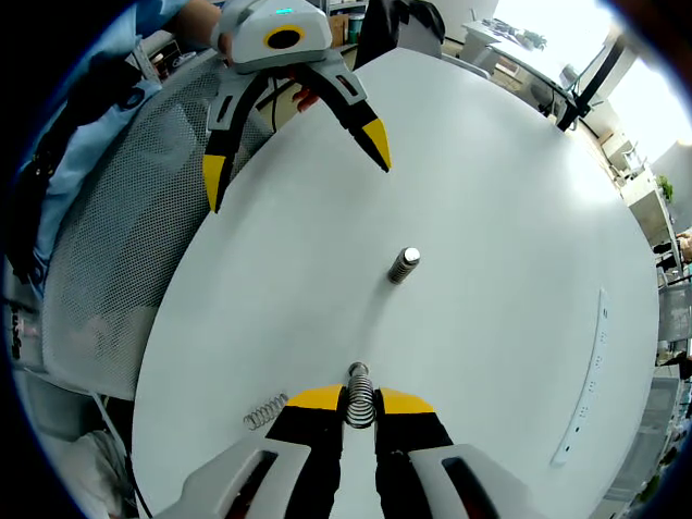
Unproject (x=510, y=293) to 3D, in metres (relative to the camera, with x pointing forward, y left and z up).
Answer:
(0.208, -0.183, -0.035)

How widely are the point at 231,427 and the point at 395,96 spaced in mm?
504

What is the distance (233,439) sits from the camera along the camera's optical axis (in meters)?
0.16

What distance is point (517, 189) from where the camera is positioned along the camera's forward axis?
255 millimetres

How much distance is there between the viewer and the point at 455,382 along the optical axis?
181 millimetres

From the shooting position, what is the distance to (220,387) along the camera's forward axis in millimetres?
179

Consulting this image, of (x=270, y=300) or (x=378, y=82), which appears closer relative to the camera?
(x=270, y=300)

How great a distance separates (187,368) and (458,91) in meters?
0.62

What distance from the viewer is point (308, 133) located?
0.903ft

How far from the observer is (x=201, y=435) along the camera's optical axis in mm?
159

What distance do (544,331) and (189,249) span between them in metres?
0.43

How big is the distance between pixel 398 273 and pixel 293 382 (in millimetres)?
136

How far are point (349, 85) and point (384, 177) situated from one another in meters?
0.12

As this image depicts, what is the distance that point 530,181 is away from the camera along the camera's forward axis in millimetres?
263

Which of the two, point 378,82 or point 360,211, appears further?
point 378,82

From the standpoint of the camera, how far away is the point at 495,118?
1.024ft

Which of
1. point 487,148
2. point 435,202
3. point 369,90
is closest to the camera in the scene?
point 435,202

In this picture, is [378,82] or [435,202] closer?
[435,202]

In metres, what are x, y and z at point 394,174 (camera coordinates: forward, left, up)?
(0.253, -0.055, 0.100)

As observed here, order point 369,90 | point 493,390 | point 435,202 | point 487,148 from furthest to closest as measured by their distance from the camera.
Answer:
point 369,90 → point 487,148 → point 435,202 → point 493,390

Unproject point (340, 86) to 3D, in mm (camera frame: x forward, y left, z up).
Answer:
(160, 7, 151)

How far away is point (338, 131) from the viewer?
276 mm

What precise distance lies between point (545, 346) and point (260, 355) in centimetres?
32.2
